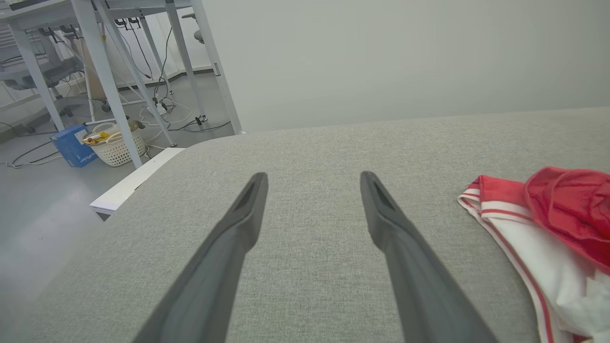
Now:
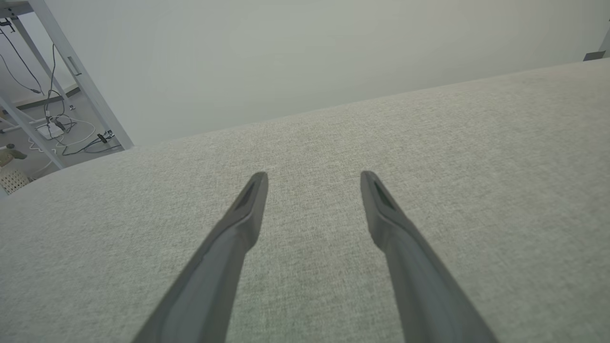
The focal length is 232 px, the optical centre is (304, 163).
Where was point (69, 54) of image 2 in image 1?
[216, 61]
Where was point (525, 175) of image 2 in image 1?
[516, 174]
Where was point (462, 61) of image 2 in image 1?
[523, 92]
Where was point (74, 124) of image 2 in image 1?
[174, 106]
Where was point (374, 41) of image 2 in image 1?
[442, 70]
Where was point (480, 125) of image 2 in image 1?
[502, 144]
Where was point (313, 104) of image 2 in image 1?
[382, 115]
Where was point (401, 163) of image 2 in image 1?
[443, 159]
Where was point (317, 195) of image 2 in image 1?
[390, 168]
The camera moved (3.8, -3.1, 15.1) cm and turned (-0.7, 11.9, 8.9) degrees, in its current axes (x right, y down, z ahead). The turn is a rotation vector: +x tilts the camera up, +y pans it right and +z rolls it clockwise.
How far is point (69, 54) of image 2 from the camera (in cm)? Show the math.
Same point in image 1: (216, 61)
Lens distortion: too large to triangulate
Depth ≈ 41.6 cm
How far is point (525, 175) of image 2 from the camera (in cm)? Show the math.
Same point in image 1: (516, 174)
Lens distortion: too large to triangulate
Depth ≈ 14.4 cm
